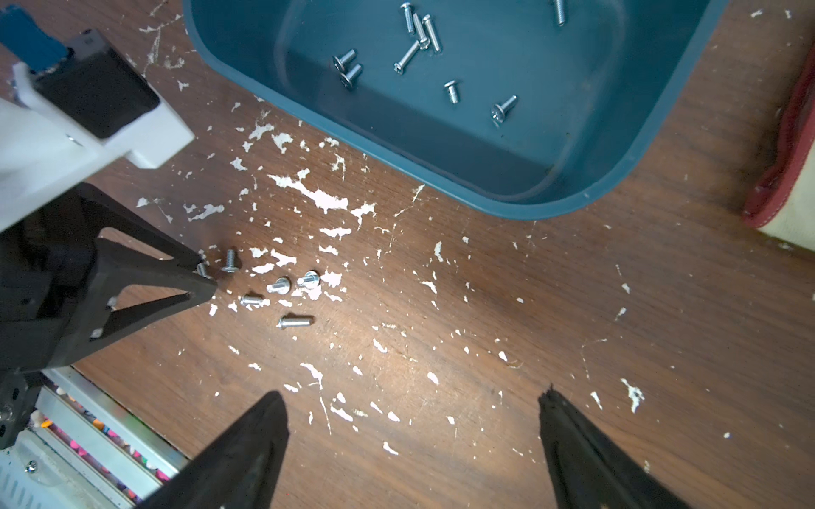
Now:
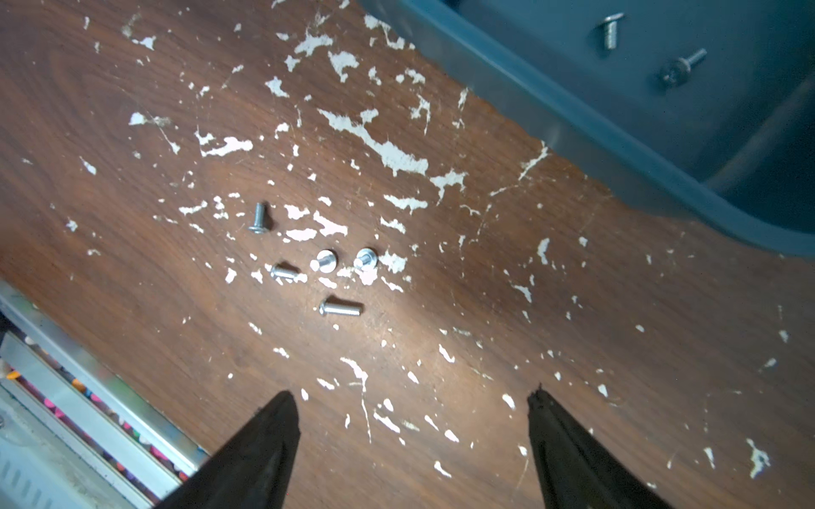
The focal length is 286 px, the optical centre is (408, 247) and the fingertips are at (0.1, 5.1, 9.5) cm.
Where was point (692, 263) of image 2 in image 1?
[546, 243]
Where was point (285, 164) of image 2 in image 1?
[248, 218]
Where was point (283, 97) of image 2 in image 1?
[243, 170]
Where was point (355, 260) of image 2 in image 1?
[303, 282]
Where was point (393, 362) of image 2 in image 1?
[340, 360]
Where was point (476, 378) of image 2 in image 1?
[406, 363]
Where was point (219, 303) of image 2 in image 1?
[206, 334]
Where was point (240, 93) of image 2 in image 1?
[213, 172]
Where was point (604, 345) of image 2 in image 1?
[496, 318]
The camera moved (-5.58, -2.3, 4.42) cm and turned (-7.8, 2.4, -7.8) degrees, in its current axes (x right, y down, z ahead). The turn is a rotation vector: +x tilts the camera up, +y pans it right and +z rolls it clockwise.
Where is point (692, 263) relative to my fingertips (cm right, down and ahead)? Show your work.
Match in image 1: (546, 243)
Lens distortion: small
Without the rotation = (546, 243) rotated by (7.8, -2.4, 7.8) degrees = (534, 222)
Parallax in x = 534 − 692 = -158 px
Pixels from centre = 534 − 408 = 126 px
Depth = (focal length × move right − pixels from centre × move ahead) ÷ parallax = (286 × (-5.58) − 126 × 4.42) ÷ (-158) = (-1595.88 − 556.92) ÷ (-158) = -2152.8 ÷ (-158) = 13.6 cm
Right of the camera = (x − centre x) × depth ÷ focal length = (692 − 408) × 13.6 ÷ 286 = 13.5 cm
Down from the camera = (y − centre y) × depth ÷ focal length = (263 − 247) × 13.6 ÷ 286 = 0.8 cm
From the fingertips = (right, down, depth) − fingertips = (13.5, 0.8, 13.6) − (0.1, 5.1, 9.5) = (13.4, -4.3, 4.1) cm
Between the fingers? no
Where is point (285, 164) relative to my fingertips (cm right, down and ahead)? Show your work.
Match in image 1: (248, 218)
Lens distortion: small
Without the rotation = (248, 218) rotated by (7.8, -2.4, 7.8) degrees = (235, 153)
Parallax in x = 235 − 285 = -50 px
Pixels from centre = 235 − 408 = -173 px
Depth = (focal length × move right − pixels from centre × move ahead) ÷ parallax = (286 × (-5.58) − (-173) × 4.42) ÷ (-50) = (-1595.88 − (-764.66)) ÷ (-50) = -831.22 ÷ (-50) = 16.6 cm
Right of the camera ≈ -7.2 cm
Down from the camera ≈ -4.5 cm
From the fingertips = (right, down, depth) − fingertips = (-7.2, -4.5, 16.6) − (0.1, 5.1, 9.5) = (-7.3, -9.6, 7.1) cm
Between the fingers? no
